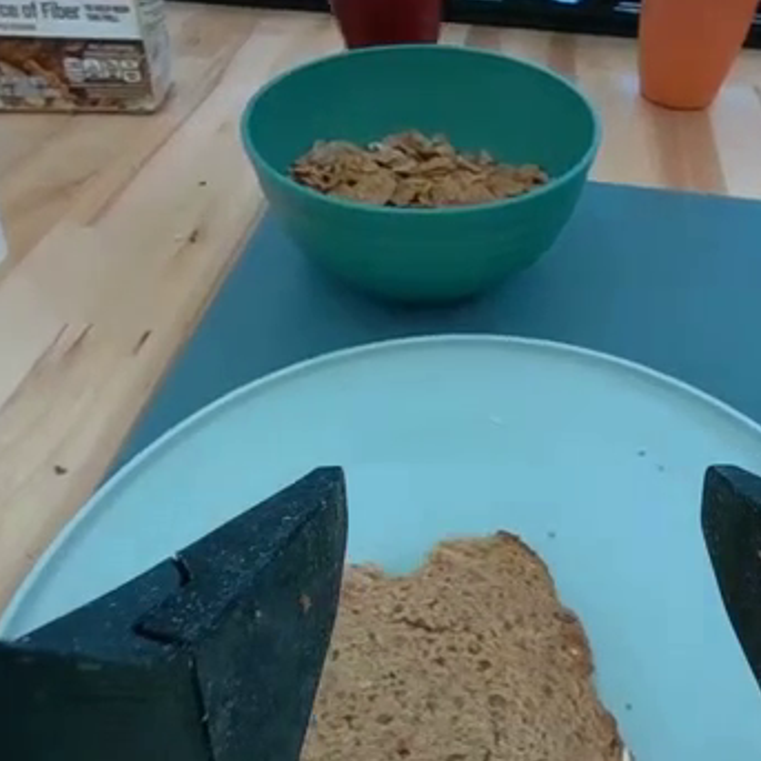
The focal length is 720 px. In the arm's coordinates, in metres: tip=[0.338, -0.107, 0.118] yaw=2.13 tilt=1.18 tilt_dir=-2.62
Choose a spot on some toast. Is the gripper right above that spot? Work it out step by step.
Toast: pixel (455, 668)
Where the gripper would land: (473, 748)
Error right in the image ~ -0.004 m
Error up in the image ~ 0.019 m
Image right, in the arm's axes = (cos(yaw), sin(yaw)) = (cos(2.13), sin(2.13)) = (-0.531, 0.848)
Image up, in the arm's axes = (-sin(yaw), cos(yaw)) = (-0.848, -0.531)
Move = error right * image right + error up * image up = -0.004 * (-0.531, 0.848) + 0.019 * (-0.848, -0.531) = (-0.014, -0.013) m
Goal = tip + move = (0.338, -0.107) + (-0.014, -0.013) = (0.324, -0.120) m
Length of the move = sqrt((-0.014)**2 + (-0.013)**2) = 0.019 m
Lined up (within 0.02 m)? 0.019 < 0.02, so yes
